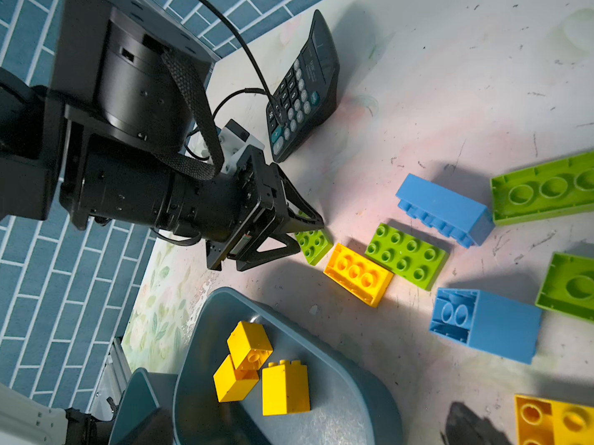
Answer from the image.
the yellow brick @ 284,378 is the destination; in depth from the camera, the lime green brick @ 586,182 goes farther
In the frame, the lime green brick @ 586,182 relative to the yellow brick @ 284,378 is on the right.
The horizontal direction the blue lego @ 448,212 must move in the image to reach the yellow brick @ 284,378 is left.
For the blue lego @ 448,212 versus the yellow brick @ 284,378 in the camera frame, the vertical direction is up.
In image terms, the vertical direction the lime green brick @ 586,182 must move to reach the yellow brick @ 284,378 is down.
